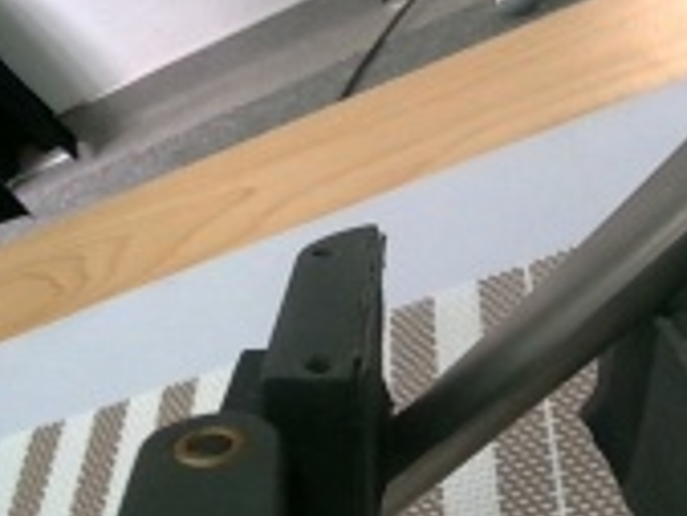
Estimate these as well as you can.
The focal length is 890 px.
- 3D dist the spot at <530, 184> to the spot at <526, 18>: 130 centimeters
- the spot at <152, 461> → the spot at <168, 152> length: 177 centimeters
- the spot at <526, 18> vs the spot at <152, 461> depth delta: 136 centimeters
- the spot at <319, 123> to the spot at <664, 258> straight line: 25 centimeters
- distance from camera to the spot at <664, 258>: 8 centimeters
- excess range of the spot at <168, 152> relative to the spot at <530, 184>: 158 centimeters
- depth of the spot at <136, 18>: 179 centimeters
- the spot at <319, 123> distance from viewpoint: 33 centimeters
